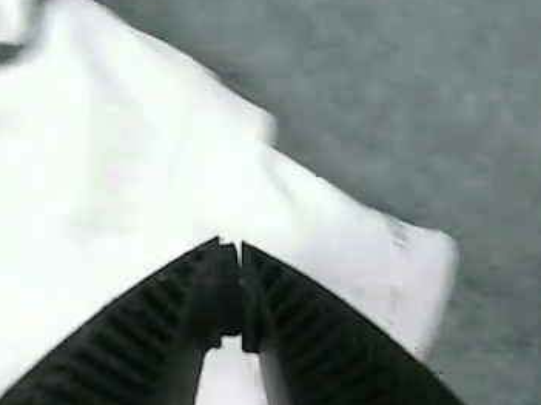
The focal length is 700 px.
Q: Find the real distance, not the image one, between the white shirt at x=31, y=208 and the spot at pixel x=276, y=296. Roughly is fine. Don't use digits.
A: Eight centimetres.
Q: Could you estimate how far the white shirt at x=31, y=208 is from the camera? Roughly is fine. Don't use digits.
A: Eighteen centimetres.
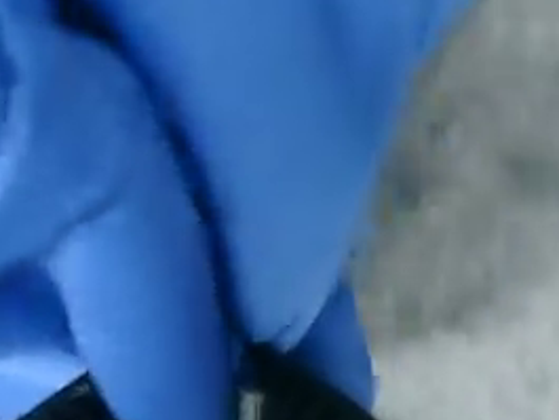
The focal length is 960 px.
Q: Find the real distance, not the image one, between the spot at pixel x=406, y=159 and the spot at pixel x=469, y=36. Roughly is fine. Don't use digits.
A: Two centimetres.
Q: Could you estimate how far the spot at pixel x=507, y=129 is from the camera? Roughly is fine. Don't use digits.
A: Fifteen centimetres.
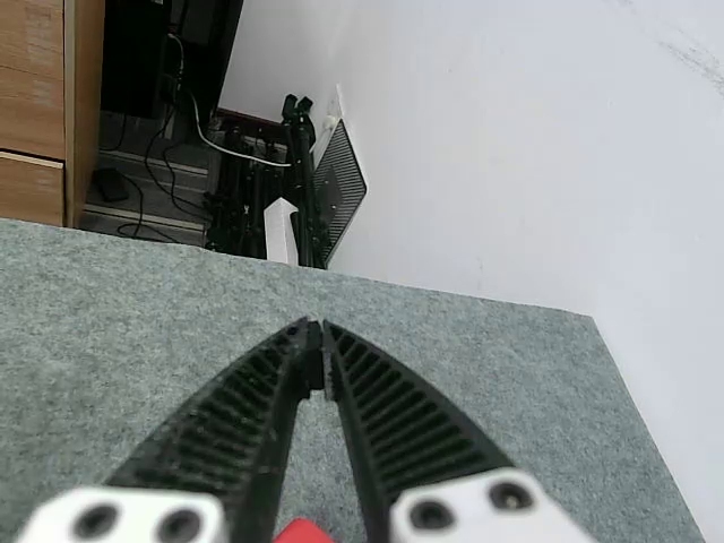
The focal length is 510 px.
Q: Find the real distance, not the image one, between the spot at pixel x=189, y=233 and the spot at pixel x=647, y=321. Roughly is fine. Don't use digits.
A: One hundred one centimetres.
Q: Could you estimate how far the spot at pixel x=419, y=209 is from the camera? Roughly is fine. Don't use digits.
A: Eighty-three centimetres.
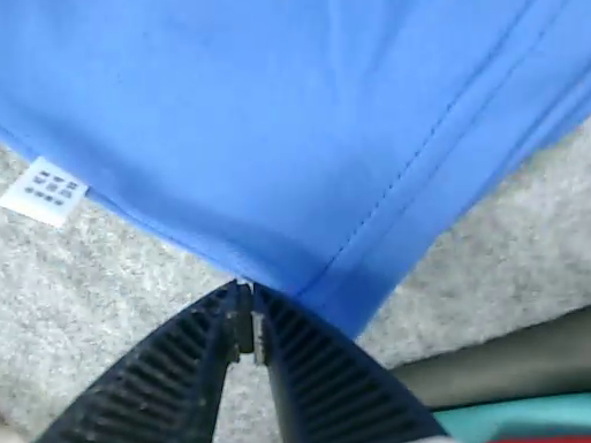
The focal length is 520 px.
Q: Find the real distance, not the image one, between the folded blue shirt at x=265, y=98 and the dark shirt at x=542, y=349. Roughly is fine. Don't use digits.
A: Eleven centimetres.
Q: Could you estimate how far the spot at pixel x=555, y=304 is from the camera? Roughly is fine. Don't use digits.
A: Sixteen centimetres.
